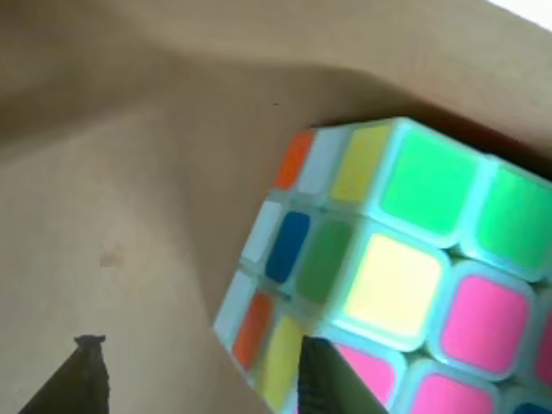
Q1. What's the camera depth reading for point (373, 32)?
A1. 10 cm

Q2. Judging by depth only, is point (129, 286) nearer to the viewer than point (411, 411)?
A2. no

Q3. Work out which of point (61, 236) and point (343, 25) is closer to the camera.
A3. point (343, 25)

